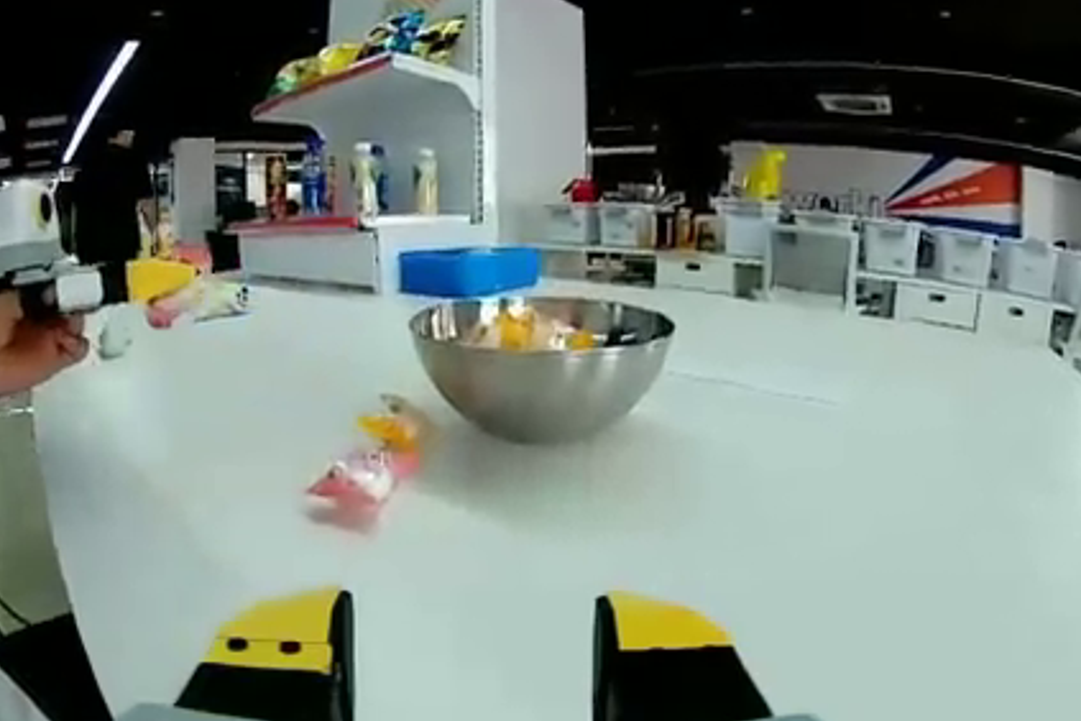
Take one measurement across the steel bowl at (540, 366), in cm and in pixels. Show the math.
True span ≈ 15.9 cm
Edge pixels: (425, 370), (660, 370)
Apparent span = 660 − 425 = 235 px
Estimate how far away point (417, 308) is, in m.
0.975
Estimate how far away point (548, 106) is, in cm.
333.1
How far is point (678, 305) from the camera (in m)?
1.005
